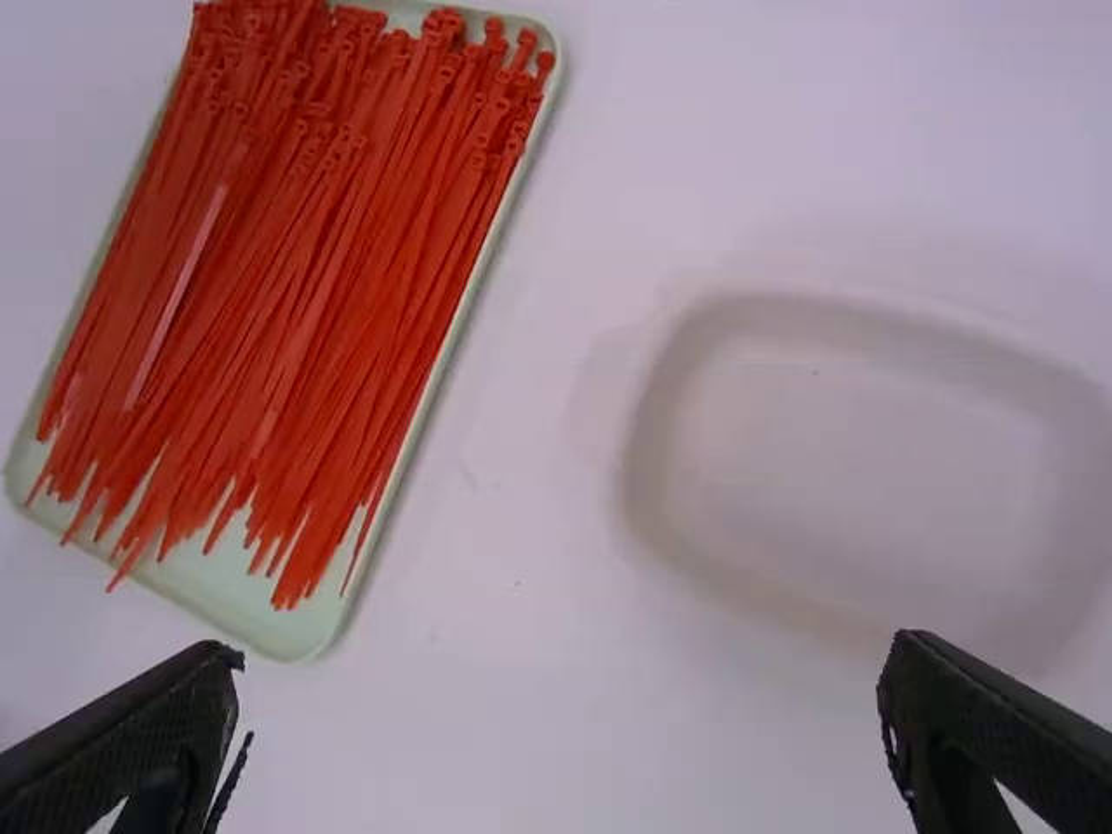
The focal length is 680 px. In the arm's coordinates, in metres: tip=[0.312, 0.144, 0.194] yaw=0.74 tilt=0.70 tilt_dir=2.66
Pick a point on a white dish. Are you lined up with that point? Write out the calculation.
White dish: at (869, 461)
Going straight down, the gripper lands at: (701, 596)
Error right in the image ~ 0.076 m
Error up in the image ~ 0.058 m
Image right, in the arm's axes = (cos(yaw), sin(yaw)) = (cos(0.74), sin(0.74)) = (0.738, 0.674)
Image up, in the arm's axes = (-sin(yaw), cos(yaw)) = (-0.674, 0.738)
Move = error right * image right + error up * image up = 0.076 * (0.738, 0.674) + 0.058 * (-0.674, 0.738) = (0.017, 0.094) m
Goal = tip + move = (0.312, 0.144) + (0.017, 0.094) = (0.329, 0.238) m
Distance to move = sqrt(0.017**2 + 0.094**2) = 0.096 m
Lined up (within 0.02 m)? 0.096 >= 0.02, so no
